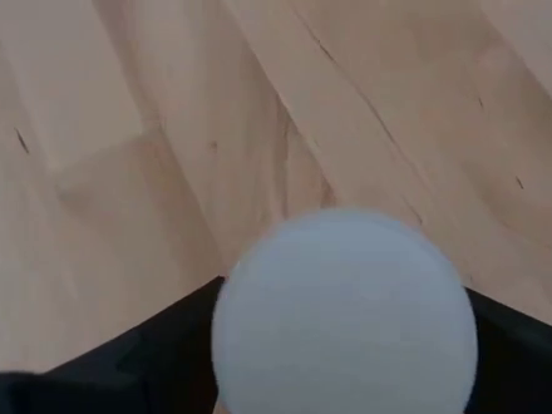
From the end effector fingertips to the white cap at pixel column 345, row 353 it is 4 cm.
